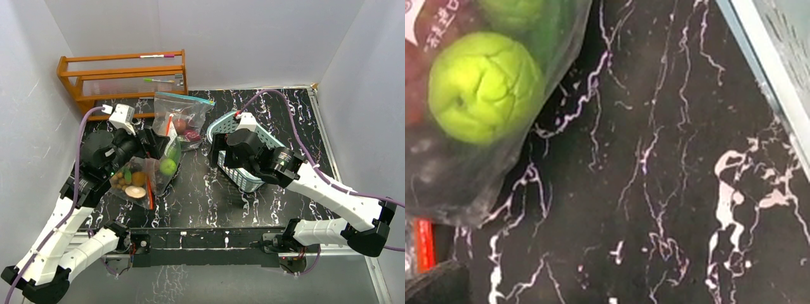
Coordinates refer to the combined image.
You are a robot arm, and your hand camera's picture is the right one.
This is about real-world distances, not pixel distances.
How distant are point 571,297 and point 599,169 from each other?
92mm

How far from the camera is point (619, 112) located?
427 millimetres

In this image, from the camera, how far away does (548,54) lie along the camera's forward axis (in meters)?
0.39

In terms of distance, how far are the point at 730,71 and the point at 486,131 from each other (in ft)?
0.52

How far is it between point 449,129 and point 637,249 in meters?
0.14

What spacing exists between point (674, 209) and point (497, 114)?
12.9 cm

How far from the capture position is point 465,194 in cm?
42.5

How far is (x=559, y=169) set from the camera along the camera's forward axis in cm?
44.2

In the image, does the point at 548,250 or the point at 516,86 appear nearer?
the point at 516,86

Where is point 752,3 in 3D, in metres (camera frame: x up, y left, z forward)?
(0.054, -0.054, 0.222)

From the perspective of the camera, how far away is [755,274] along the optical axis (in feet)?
1.23

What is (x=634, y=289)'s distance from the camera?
0.41 m

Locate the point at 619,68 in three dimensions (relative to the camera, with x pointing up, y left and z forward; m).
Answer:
(0.058, -0.009, 0.431)

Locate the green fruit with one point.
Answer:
(484, 84)

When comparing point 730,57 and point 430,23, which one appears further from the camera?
point 730,57

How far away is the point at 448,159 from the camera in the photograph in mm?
392

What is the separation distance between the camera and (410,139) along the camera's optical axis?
1.248ft
